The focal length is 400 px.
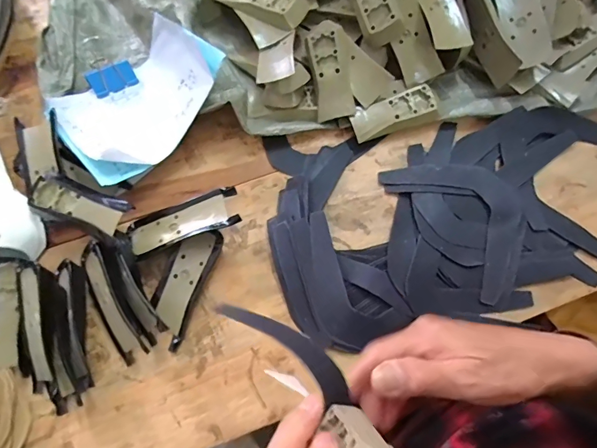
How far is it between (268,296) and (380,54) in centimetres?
29.9

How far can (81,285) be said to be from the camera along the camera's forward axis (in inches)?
14.81

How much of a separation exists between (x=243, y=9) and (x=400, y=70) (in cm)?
19.1

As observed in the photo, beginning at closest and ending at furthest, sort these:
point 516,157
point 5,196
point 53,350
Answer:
point 53,350, point 5,196, point 516,157

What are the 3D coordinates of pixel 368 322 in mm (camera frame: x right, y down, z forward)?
(65, 91, 367)

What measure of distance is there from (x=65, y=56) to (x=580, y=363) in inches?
22.08

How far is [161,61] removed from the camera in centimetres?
46.1

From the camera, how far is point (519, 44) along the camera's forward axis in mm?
428

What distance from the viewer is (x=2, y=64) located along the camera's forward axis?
481mm

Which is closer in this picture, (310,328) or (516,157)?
(310,328)

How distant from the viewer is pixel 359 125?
0.435 meters

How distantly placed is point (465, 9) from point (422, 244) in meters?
0.271

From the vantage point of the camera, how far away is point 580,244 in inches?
16.04

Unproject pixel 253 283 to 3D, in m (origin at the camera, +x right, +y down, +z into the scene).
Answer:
(-0.046, 0.060, 0.400)

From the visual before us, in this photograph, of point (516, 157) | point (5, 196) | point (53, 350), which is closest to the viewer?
point (53, 350)

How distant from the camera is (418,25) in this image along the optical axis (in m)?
0.433

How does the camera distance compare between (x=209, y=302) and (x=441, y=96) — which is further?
(x=441, y=96)

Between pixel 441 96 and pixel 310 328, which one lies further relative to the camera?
pixel 441 96

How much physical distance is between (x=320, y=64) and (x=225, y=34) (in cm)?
13.6

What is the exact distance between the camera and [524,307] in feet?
1.285

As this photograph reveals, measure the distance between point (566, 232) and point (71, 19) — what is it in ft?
1.969

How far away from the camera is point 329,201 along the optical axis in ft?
1.405

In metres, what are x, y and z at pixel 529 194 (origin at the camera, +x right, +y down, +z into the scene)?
(0.249, -0.032, 0.429)
